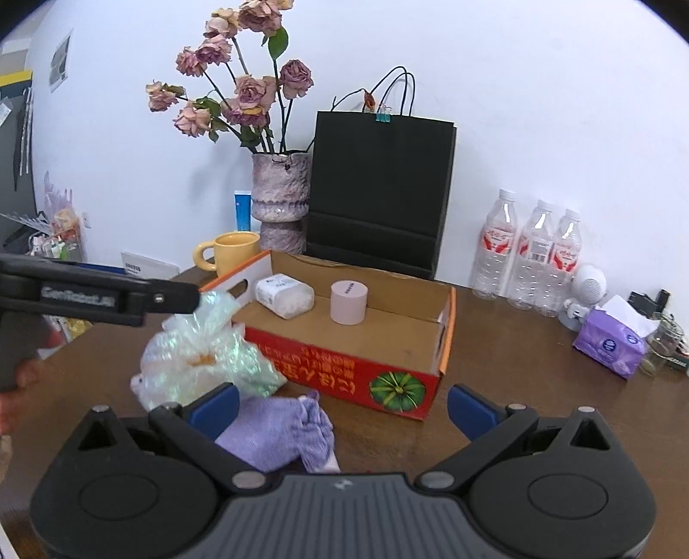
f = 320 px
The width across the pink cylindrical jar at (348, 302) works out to fifty-four millimetres.
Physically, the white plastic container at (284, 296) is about ninety-eight millimetres in length.
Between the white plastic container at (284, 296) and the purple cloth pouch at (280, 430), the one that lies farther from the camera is the white plastic container.
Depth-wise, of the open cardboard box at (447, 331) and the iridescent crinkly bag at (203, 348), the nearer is the iridescent crinkly bag.
